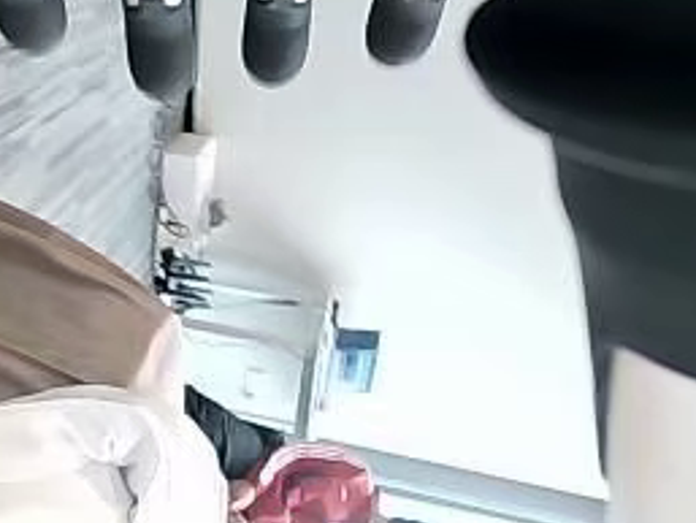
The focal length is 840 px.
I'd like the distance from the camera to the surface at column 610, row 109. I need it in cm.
approximately 7 cm
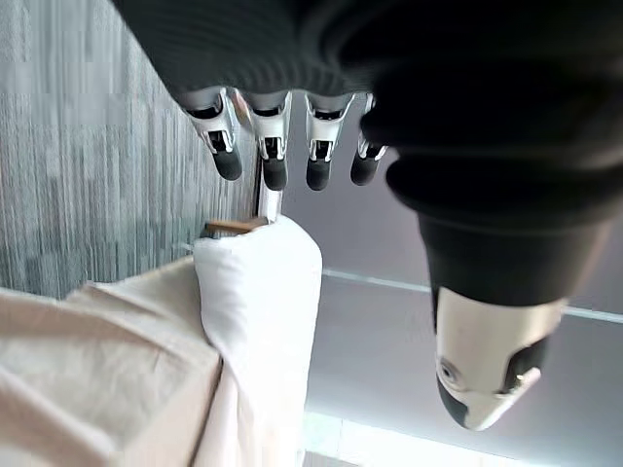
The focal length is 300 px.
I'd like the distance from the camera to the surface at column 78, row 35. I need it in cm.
approximately 62 cm
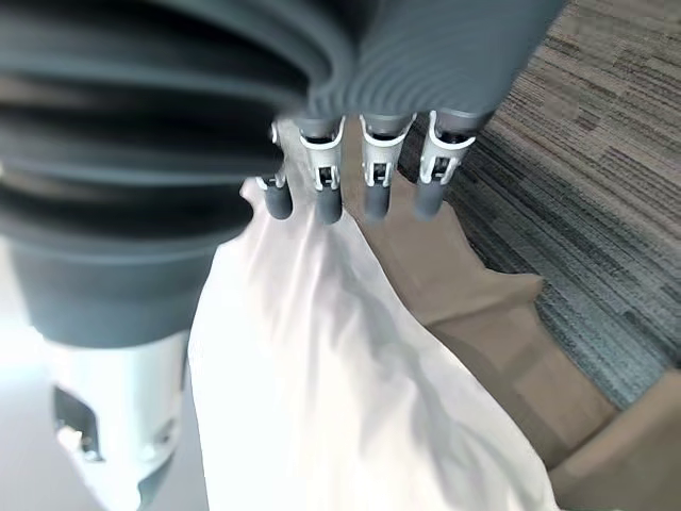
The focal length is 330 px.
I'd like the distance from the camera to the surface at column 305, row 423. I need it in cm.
approximately 29 cm
